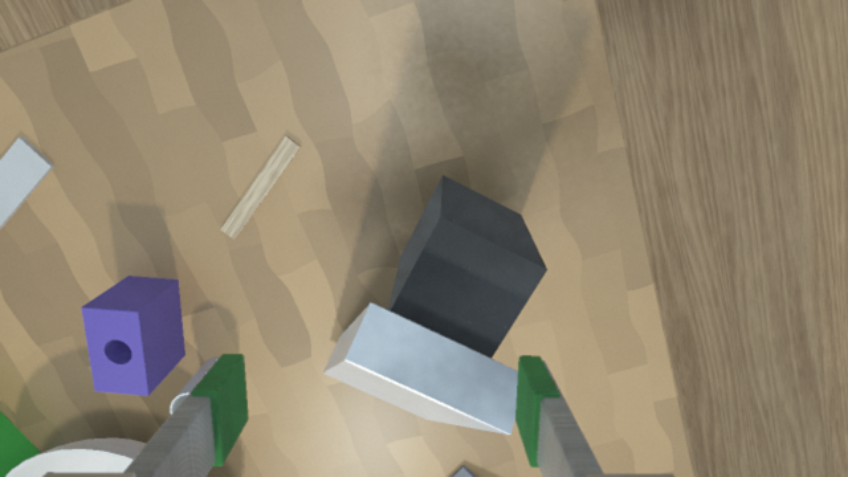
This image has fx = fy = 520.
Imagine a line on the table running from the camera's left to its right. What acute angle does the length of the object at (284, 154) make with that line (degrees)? ~52°
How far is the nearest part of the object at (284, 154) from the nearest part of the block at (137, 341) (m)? ~0.06 m
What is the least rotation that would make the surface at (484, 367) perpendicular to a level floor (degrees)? ~51°
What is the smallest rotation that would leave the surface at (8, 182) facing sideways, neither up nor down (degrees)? ~90°
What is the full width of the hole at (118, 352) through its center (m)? ~0.02 m
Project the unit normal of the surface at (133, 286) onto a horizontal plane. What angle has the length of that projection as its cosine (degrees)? ~0°
